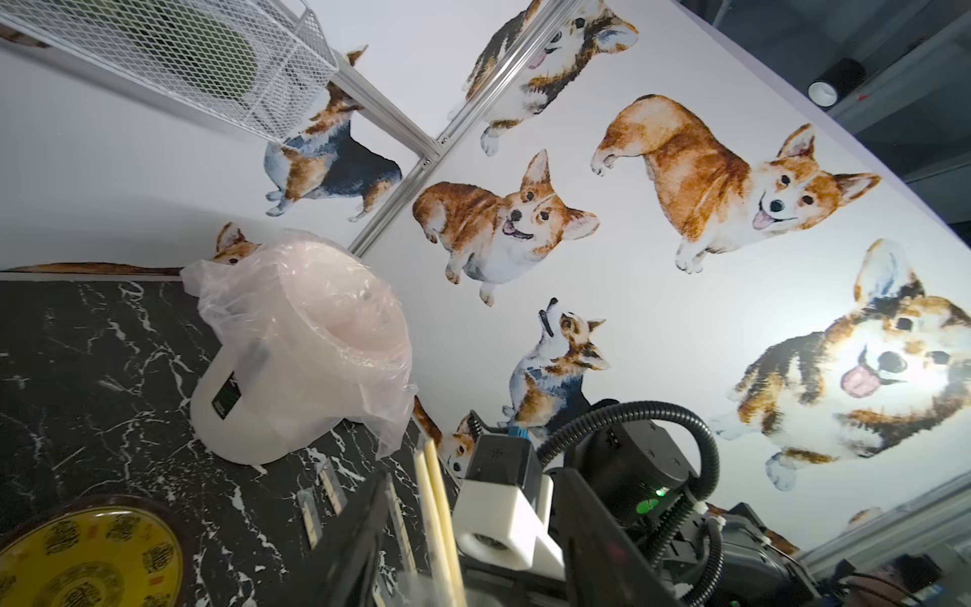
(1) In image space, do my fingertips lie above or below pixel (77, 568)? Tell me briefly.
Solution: The fingertips appear above pixel (77, 568) in the image.
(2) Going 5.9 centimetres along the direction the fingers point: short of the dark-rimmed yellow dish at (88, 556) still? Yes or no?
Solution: yes
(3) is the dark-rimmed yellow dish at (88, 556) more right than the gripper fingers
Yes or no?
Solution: no
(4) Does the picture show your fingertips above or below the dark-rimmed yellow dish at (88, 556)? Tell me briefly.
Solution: In the picture, the fingertips are above the dark-rimmed yellow dish at (88, 556).
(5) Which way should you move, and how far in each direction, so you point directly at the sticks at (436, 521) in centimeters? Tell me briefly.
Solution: It needs 1.3 centimetres to the left and 2.8 centimetres down.
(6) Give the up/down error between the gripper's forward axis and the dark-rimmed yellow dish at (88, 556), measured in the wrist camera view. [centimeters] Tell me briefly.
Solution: Should be 24.4 centimetres down.
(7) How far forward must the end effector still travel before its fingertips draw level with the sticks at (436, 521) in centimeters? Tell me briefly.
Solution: 0.8 centimetres forward.
